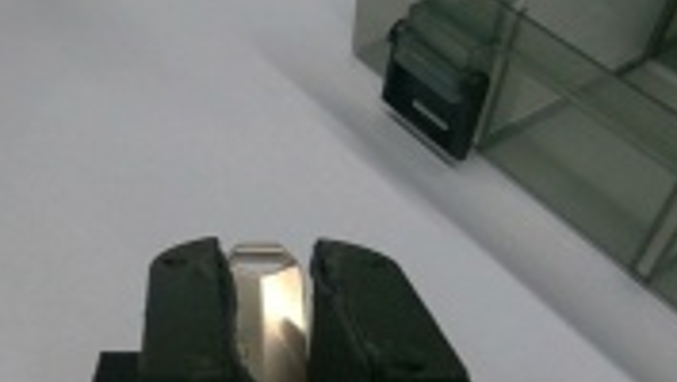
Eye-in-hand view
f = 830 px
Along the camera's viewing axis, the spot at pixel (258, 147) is 0.207 metres out.
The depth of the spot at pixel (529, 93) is 0.187 metres.
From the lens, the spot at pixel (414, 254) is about 0.188 metres away.
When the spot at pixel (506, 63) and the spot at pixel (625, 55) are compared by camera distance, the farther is the spot at pixel (625, 55).
